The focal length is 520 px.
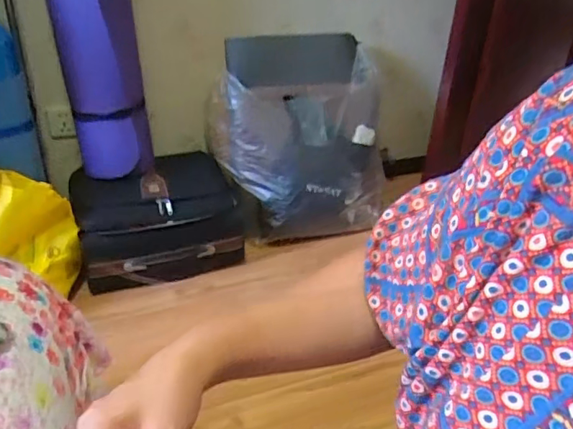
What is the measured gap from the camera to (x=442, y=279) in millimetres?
319

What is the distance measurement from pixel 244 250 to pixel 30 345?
0.888m

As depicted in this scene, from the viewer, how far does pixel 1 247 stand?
1.194 meters

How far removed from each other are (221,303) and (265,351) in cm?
97.8

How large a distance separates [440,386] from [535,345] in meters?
0.091

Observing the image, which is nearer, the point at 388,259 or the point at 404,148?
the point at 388,259

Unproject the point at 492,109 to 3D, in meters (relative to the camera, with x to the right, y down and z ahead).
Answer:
(0.677, -0.346, 1.695)

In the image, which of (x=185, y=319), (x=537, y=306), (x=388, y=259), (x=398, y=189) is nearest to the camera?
(x=537, y=306)

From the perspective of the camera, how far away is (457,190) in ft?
1.150

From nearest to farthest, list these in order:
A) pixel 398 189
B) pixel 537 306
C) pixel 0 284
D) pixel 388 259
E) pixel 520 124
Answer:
pixel 537 306
pixel 520 124
pixel 388 259
pixel 0 284
pixel 398 189

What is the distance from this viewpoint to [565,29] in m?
1.655

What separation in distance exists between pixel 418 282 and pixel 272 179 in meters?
1.166

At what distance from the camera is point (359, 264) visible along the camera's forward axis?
1.515 feet

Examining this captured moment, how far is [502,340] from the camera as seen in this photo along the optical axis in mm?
273

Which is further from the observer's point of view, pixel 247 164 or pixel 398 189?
pixel 398 189

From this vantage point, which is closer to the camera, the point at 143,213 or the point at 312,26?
the point at 143,213

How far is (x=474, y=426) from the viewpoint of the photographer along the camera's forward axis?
27.6 cm

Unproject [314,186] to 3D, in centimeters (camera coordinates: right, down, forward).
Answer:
(8.4, -8.4, 153.3)

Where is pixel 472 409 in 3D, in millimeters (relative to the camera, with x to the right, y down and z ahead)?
(100, 105, 276)

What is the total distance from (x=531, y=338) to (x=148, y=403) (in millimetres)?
234

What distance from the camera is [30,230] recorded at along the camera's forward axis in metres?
1.230

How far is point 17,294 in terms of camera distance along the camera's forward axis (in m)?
0.670

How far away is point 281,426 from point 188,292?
1.613 feet
